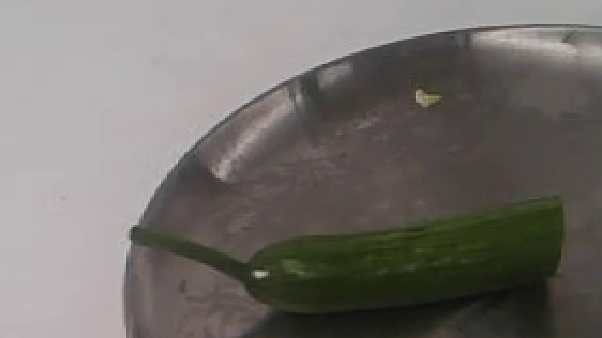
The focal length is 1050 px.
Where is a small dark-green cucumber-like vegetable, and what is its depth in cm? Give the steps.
Location: (474, 253)
Endpoints: (217, 270), (561, 246)
Apparent size = sqrt((561 - 217)^2 + (270 - 246)^2) = 345 px
Real size ≈ 10.9 cm
Distance = focal length * real size / apparent size = 1050 * 10.9 / 345 = 33.2 cm
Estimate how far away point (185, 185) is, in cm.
38.7
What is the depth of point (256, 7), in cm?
51.9
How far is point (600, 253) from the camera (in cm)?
34.4
